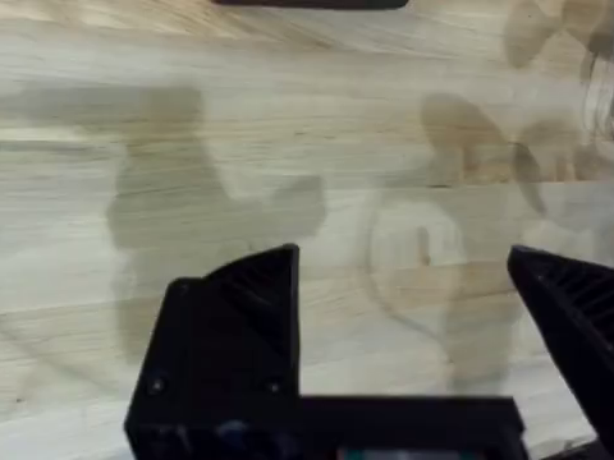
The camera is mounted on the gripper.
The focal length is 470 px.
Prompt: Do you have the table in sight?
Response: Yes.

